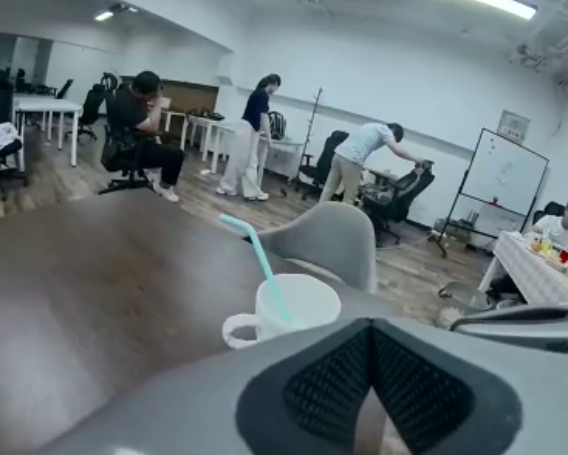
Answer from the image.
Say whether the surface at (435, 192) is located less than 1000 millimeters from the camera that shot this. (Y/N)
N

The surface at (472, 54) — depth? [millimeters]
Roughly 2005 millimeters.

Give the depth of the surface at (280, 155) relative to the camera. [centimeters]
Estimated at 393.1 centimeters.

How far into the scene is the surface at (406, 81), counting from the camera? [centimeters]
The surface at (406, 81) sits about 261.6 centimeters away.

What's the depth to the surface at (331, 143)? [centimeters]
Estimated at 335.5 centimeters.

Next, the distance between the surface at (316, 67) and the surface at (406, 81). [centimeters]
The distance is about 145.7 centimeters.

